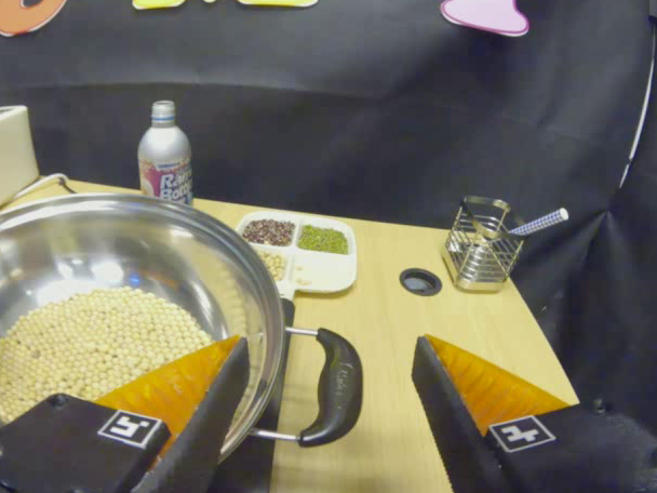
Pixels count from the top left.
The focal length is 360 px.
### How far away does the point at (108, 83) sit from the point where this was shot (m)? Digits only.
0.505

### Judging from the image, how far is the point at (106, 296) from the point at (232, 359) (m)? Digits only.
0.202

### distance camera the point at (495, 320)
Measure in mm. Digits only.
360

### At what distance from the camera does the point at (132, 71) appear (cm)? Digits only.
49.9

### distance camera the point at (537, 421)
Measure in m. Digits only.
0.070

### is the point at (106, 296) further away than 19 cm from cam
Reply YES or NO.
YES

